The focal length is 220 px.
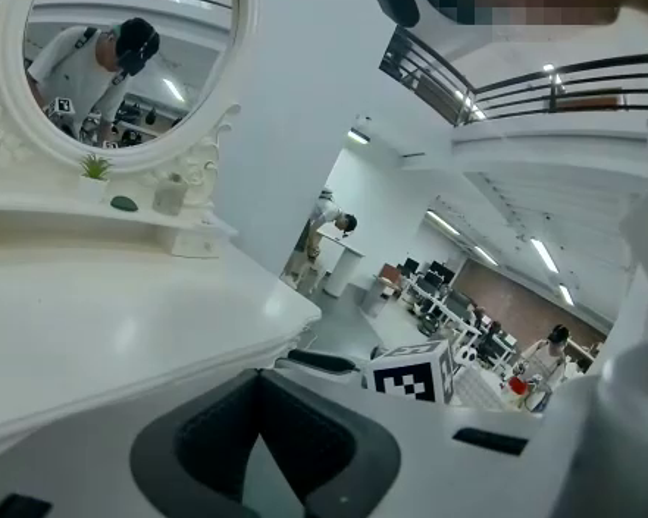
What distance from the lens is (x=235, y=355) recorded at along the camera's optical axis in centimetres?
29.9

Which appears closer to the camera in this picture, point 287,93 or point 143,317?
point 143,317

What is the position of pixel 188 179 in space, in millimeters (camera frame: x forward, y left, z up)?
(468, 328, 205)

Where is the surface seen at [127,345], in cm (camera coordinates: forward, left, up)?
(19.0, 23.0, -10.9)

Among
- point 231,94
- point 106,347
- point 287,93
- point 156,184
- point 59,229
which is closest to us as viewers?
point 106,347

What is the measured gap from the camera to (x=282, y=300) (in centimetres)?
54.4

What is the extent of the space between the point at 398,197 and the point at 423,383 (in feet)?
13.551

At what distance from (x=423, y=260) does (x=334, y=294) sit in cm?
296.6

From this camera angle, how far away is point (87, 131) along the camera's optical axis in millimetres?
240

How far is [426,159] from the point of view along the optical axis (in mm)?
3238

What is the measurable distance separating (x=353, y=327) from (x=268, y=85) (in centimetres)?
273.5

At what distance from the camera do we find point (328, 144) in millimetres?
881

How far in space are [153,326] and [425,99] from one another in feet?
11.717

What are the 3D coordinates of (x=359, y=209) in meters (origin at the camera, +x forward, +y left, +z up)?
(3.770, -0.603, 0.830)

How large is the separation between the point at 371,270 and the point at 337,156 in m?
3.462

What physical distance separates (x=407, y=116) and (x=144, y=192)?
2969 millimetres

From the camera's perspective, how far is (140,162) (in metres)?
0.346

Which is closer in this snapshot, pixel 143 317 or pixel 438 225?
pixel 143 317

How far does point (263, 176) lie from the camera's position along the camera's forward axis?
0.753m

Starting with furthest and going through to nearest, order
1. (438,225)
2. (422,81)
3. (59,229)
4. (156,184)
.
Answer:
(438,225) → (422,81) → (156,184) → (59,229)

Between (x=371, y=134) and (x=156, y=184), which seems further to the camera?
(x=371, y=134)

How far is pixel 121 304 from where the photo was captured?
0.232 metres

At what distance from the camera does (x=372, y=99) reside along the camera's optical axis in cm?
231.1
